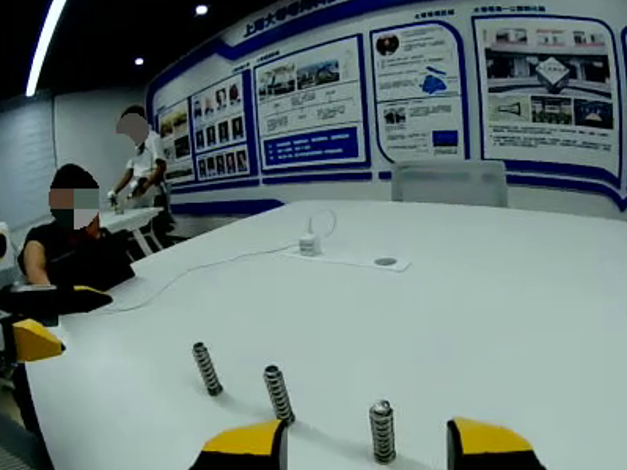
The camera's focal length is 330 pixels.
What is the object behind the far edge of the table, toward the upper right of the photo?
It is a grey chair, of which the backrest is visible.
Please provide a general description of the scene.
The photo shows an indoor room with a large white table, on which several metal objects and a small white item with a thin cable are placed. Yellow-tipped gripper jaws appear at the lower edge, and two people are at the left. The wall behind is covered with blue and white display panels containing text and pictures.
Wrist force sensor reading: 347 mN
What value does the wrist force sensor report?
The wrist force sensor reports 347 mN.
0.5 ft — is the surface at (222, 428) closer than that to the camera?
No
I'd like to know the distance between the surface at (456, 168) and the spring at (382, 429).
~3.6 ft
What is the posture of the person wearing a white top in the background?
The person wearing a white top is standing.
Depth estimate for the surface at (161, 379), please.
~1.1 ft
